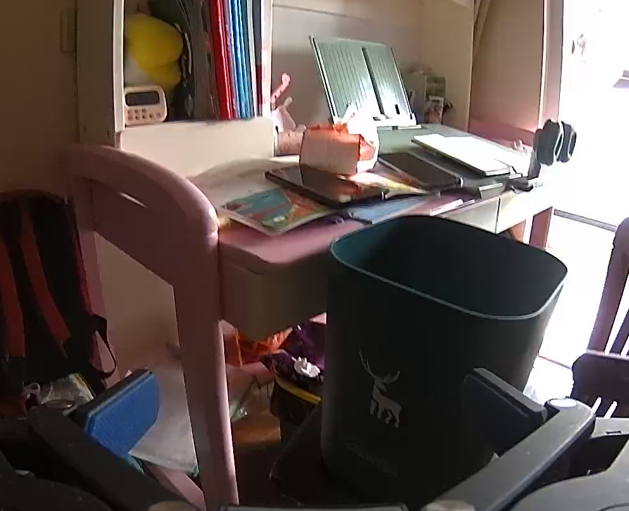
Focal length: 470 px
Between the surface at [325, 269] and the surface at [432, 217], what's closest to the camera? Answer: surface at [325, 269]
In terms of distance to the camera, which is greater: the surface at [27, 0] or the surface at [320, 100]? Answer: surface at [320, 100]
Compute the norm of the vector from the surface at [320, 100] to the surface at [325, 269]. Use centimetres. Number only. Answer: 70.7
Which is closest to the camera between the surface at [545, 144] and the surface at [175, 240]? Answer: surface at [175, 240]
